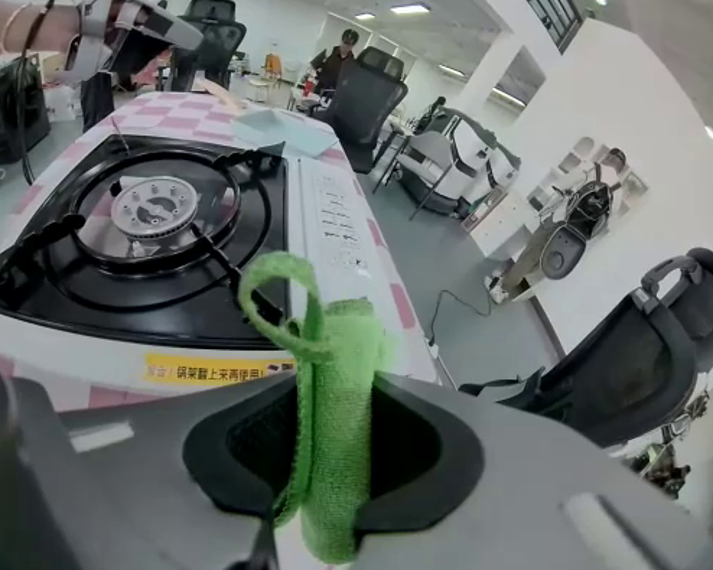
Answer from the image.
The spot at (322,396) is how far from the camera, in centimeters?
Answer: ~7.7 centimeters
Give me the depth of the stove at (153,231). (in centimeters)
Answer: ~10.8 centimeters
Estimate depth: point (406,149). (in centimeters)
Answer: ~222.6 centimeters
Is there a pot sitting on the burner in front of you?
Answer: No, the burner is empty.
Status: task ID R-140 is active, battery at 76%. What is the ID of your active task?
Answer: R-140
Give me the range from the camera to point (387,381). (in centimeters)
Answer: ~8.2 centimeters
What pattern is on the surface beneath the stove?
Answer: It has a pink and white checkered pattern.
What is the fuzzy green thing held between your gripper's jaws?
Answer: It is a green cloth, rolled or folded up with a loop at the top.
